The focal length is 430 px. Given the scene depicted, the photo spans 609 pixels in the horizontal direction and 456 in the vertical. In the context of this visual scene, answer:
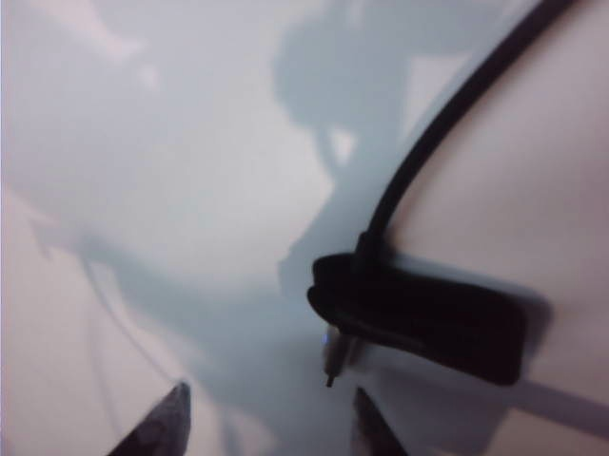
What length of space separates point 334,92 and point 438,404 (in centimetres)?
8.6

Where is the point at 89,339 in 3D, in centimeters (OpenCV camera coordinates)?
(-9.6, 4.9, 18.9)

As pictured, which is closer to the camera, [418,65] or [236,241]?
[418,65]

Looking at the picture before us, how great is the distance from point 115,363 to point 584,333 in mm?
178

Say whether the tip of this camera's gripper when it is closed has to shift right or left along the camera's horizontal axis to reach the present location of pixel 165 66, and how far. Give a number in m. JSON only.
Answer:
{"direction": "left", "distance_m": 0.024}

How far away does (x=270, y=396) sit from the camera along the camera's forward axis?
5.96 inches

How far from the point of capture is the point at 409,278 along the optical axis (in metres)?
0.098

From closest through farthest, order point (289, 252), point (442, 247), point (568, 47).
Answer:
1. point (568, 47)
2. point (442, 247)
3. point (289, 252)

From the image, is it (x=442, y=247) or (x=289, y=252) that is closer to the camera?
(x=442, y=247)

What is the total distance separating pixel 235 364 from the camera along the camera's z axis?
150 millimetres

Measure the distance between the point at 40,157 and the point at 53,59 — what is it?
3.7 centimetres

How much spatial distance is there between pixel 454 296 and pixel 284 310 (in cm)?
5.1

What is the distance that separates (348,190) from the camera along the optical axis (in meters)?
0.095

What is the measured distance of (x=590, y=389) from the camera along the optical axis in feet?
0.312

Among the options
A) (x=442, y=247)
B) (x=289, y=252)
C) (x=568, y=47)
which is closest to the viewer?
(x=568, y=47)

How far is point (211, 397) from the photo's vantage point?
6.65 inches

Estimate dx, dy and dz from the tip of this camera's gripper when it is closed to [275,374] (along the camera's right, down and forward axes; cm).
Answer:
(-0.3, 1.2, 4.8)

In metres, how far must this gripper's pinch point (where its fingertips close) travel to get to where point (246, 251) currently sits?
0.039

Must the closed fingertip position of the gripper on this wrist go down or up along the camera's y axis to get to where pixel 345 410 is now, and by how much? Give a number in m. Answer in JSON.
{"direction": "down", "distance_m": 0.021}

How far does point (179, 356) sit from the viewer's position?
0.537 feet

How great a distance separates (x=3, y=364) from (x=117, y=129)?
224 mm

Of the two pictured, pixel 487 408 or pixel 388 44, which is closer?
pixel 388 44

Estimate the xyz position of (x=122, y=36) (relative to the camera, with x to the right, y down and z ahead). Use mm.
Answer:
(-43, -44, 100)

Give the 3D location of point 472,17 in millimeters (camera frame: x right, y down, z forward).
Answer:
(26, -33, 69)

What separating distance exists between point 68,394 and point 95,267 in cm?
12.3

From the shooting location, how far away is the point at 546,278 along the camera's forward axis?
8.6 centimetres

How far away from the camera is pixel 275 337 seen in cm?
13.4
